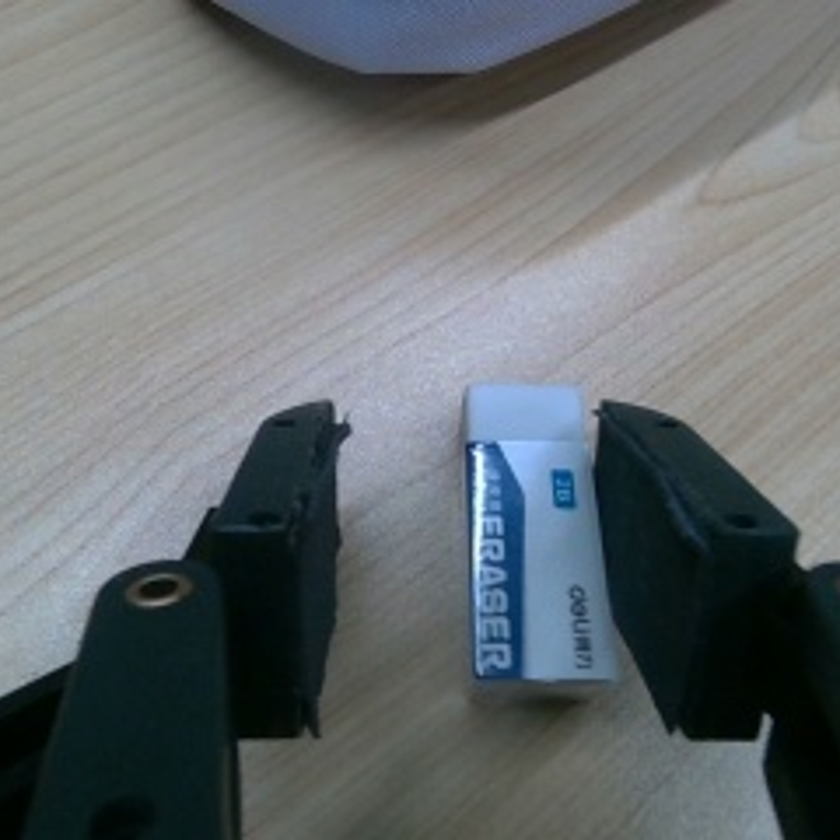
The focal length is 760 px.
- I'd like the real length of the eraser at [537, 540], please. Tell me briefly.
- 0.042 m or so.
- checking depth order, the eraser at [537, 540] or the desk at [1, 264] nearer the camera? Answer in a sentence.
- The eraser is in front.
- How far from the desk at [1, 264] is the eraser at [537, 540]? Tell me briefly.
- roughly 0.108 m
